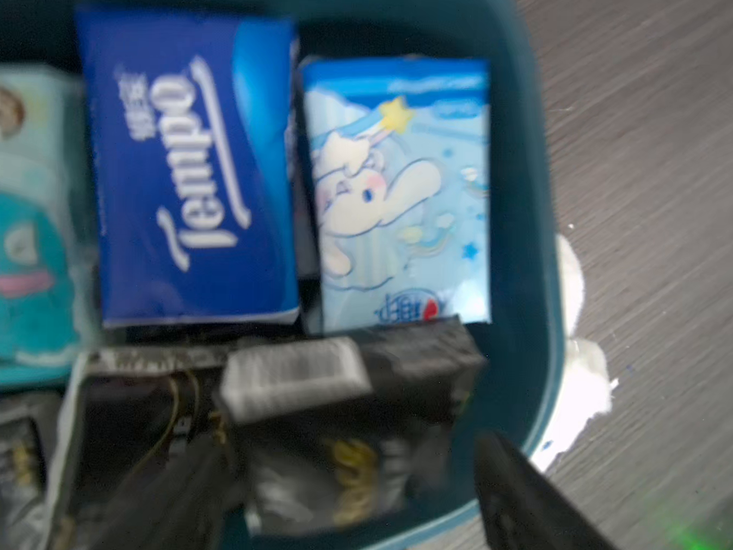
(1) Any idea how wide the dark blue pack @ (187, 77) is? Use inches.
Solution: Approximately 1.8 in
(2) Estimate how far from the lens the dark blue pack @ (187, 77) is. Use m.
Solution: Approximately 0.088 m
